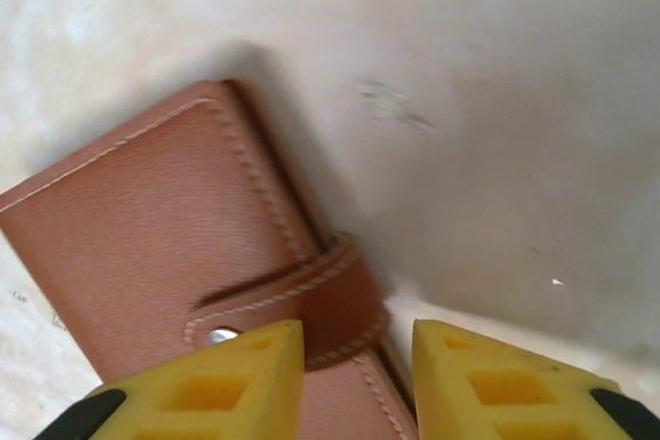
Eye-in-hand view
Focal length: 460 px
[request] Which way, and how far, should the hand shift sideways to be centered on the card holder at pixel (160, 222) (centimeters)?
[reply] left by 4.4 centimeters
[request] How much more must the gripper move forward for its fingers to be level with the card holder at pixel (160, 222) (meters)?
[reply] about 0.017 meters
